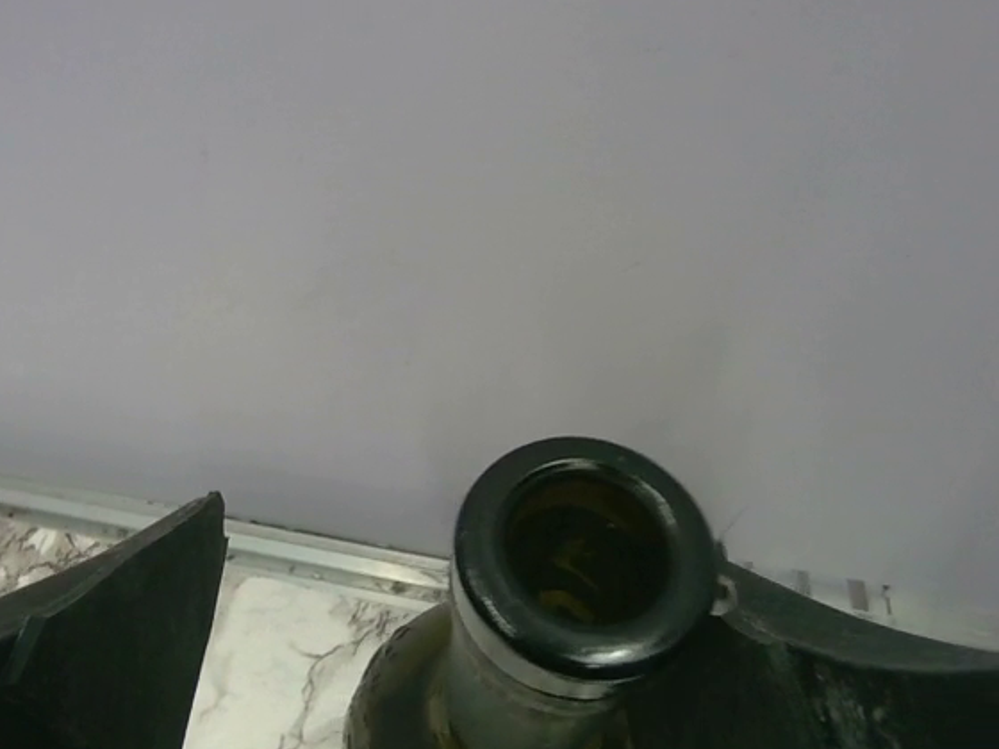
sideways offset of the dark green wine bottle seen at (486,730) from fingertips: 14 millimetres to the right
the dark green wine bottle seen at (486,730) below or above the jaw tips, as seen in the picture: below
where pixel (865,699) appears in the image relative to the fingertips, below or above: below
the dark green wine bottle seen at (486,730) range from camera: 106 millimetres
